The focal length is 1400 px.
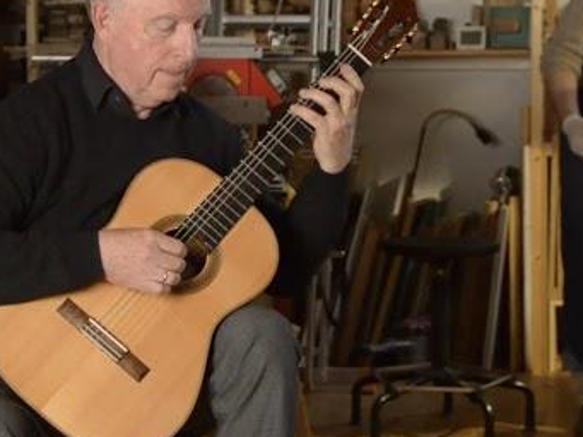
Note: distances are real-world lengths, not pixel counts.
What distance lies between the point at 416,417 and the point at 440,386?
0.70 ft

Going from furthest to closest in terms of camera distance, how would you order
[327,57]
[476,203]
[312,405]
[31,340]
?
[476,203] > [312,405] > [327,57] > [31,340]

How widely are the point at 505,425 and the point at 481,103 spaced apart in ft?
5.74

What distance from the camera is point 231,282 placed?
2198mm

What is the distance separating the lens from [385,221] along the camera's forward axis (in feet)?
17.5

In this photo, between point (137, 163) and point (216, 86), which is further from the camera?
point (216, 86)

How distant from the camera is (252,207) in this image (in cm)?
224

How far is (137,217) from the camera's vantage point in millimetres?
2208

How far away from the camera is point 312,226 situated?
2.32 m

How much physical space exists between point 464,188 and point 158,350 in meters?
3.60

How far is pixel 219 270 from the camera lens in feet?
7.24

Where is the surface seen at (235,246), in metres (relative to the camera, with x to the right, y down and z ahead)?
(-0.09, 0.04, 2.22)

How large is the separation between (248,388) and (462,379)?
2222mm

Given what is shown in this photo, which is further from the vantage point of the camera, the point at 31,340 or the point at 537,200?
the point at 537,200

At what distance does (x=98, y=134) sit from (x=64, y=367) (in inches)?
16.0

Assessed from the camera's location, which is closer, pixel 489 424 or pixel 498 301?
pixel 489 424

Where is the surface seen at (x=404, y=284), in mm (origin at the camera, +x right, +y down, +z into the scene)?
(414, 241, 5134)

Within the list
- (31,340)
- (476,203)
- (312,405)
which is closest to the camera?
(31,340)

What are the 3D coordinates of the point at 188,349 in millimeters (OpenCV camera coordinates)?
(-158, 201, 2156)

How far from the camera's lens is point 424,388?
13.6ft

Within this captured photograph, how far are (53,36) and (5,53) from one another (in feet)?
0.69

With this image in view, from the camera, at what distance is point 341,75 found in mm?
2197

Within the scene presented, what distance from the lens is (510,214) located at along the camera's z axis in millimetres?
4993
